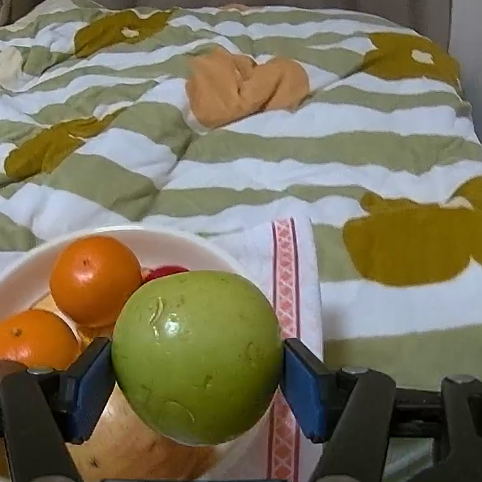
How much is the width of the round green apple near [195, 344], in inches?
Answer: about 1.8 inches
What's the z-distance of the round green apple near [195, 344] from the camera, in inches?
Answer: about 4.7 inches
